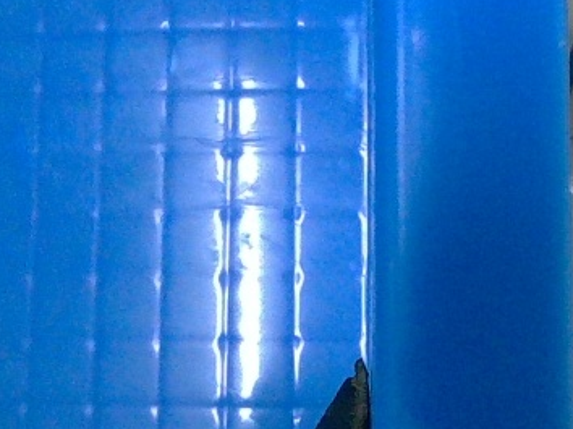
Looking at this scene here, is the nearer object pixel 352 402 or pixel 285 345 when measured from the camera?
pixel 352 402

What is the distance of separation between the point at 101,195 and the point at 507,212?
0.597ft

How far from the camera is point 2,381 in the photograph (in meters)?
0.22

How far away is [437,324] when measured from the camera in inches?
2.44

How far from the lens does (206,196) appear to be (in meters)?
0.21

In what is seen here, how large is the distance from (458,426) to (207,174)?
16.4 cm

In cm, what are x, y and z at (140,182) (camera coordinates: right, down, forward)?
(-4.7, -1.0, 22.0)

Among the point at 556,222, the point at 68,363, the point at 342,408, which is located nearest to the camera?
the point at 556,222

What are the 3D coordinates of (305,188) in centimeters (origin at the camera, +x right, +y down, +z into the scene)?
(0.7, -0.9, 22.1)

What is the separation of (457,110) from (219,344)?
15.7 cm

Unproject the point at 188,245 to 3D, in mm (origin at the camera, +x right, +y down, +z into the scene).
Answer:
(-31, 10, 213)

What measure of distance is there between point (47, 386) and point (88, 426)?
0.02 meters

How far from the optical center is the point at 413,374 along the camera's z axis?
0.206 feet

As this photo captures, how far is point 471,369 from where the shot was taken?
6.1 cm

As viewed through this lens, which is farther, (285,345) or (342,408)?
(285,345)

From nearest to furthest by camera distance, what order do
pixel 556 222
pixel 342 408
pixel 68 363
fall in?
pixel 556 222 → pixel 342 408 → pixel 68 363

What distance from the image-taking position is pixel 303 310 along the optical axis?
0.715 feet

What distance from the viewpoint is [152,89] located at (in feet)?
0.72

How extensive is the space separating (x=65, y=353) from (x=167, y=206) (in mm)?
56

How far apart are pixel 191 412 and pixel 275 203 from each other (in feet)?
0.24

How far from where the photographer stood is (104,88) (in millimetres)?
225

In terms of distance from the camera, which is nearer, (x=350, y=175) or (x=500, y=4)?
(x=500, y=4)

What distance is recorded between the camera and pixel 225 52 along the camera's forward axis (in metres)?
0.22
